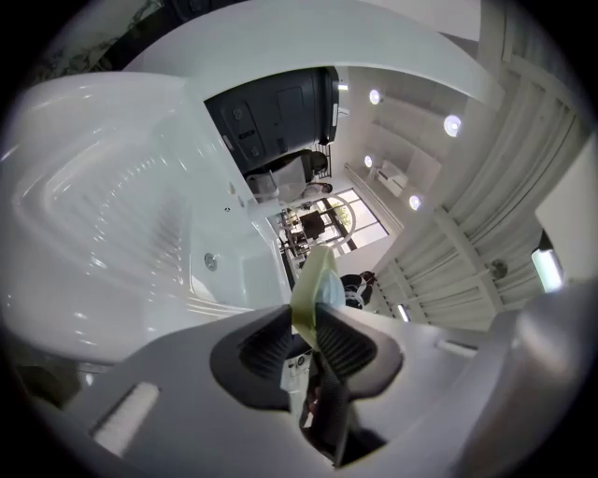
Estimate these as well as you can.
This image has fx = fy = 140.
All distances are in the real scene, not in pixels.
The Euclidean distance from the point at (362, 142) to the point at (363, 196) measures 2.45 m.
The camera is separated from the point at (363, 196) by 6.07 m.
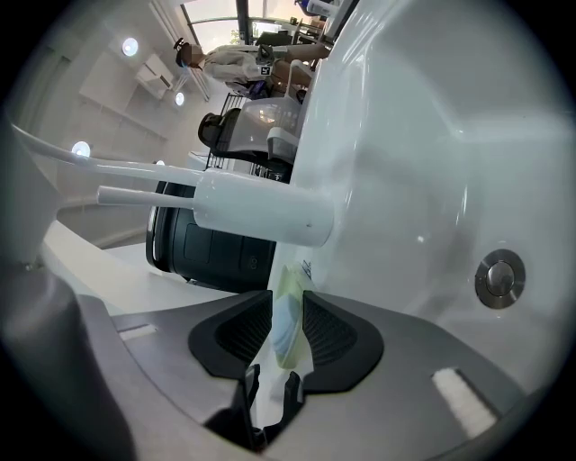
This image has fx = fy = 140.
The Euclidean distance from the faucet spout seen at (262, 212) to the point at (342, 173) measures 0.07 m.
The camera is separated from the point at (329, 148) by 0.12 m.
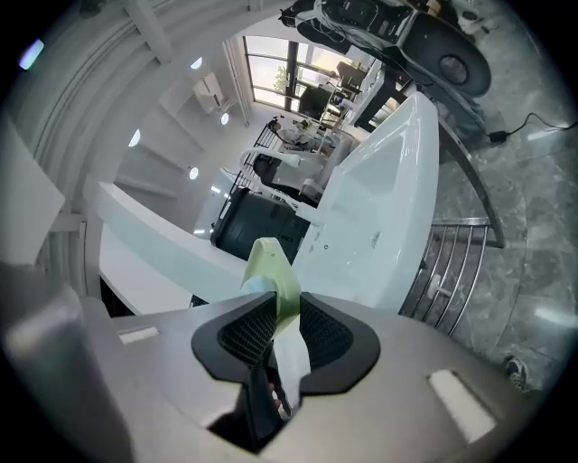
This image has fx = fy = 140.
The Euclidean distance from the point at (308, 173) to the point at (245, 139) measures 5.69 m.
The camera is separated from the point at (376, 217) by 0.44 m.
